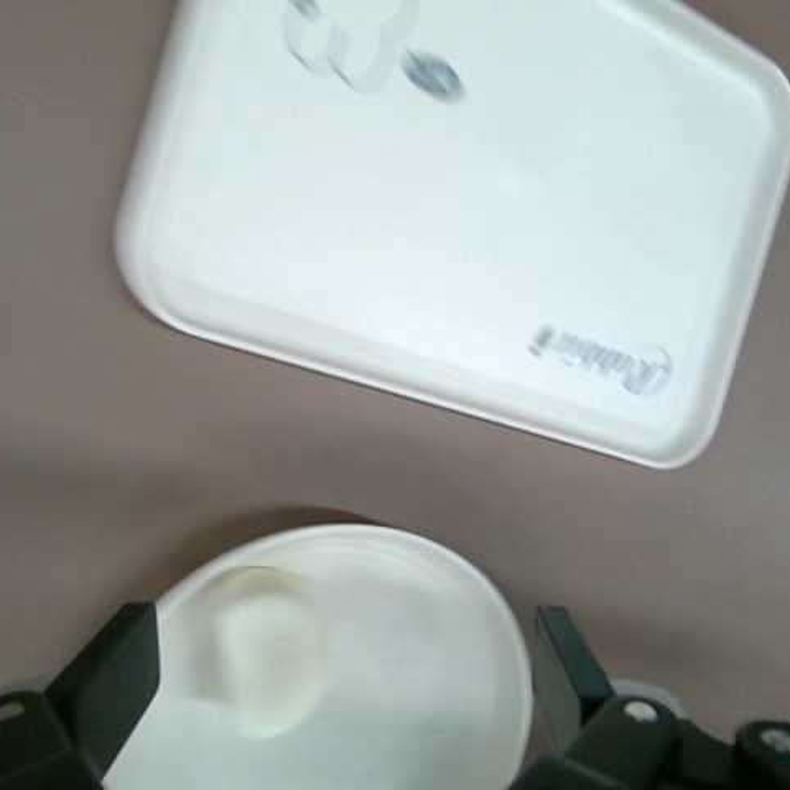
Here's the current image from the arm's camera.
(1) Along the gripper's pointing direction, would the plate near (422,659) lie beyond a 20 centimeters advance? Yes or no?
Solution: no
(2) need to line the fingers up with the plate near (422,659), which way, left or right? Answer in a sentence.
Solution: To bring the tool in line with the plate near (422,659), nudge it right.
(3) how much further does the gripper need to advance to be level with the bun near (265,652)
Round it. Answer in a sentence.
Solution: Moving straight along its axis, the tool tip reaches the level of the bun near (265,652) after 4 inches.
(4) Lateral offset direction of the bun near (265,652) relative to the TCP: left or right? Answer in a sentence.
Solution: The side of the gripper that the bun near (265,652) is on is the left.
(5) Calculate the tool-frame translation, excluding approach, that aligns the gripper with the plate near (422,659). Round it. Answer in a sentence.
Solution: The alignment correction needed for the plate near (422,659) in the gripper's frame is 1 inch right and 3 inches down.
